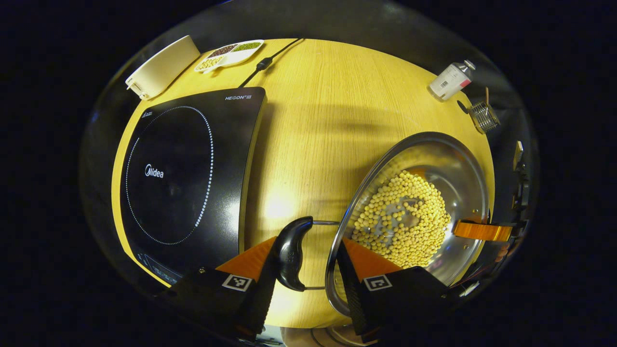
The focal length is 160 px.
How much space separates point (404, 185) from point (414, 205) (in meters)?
0.038

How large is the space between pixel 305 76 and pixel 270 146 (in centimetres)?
15.0

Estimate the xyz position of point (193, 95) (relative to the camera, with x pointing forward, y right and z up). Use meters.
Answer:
(0.142, -0.167, 0.135)

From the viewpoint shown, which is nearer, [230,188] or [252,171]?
[230,188]

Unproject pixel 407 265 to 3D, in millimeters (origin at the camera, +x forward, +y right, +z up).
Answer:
(160, 145, -148)

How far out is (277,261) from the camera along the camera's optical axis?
111 mm

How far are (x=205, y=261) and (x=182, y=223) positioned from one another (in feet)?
0.188

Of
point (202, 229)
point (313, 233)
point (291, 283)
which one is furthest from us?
point (313, 233)

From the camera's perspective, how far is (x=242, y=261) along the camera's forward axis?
0.092 metres

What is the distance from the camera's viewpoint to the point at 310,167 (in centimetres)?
18.2

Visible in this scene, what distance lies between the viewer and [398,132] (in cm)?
19.1

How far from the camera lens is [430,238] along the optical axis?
0.545 feet

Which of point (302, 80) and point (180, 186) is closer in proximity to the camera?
point (180, 186)

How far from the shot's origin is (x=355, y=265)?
3.57 inches

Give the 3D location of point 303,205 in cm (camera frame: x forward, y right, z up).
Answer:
(17.6, -0.7, -3.6)

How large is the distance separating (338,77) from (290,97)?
3.68 inches

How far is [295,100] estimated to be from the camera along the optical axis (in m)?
0.193

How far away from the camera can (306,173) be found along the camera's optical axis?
0.181 metres

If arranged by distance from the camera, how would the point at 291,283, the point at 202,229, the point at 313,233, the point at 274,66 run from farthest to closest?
1. the point at 274,66
2. the point at 313,233
3. the point at 202,229
4. the point at 291,283

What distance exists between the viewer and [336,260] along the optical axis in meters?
0.115

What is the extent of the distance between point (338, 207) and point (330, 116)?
0.135 metres

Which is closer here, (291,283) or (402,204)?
(291,283)

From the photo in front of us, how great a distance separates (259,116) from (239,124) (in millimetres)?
24
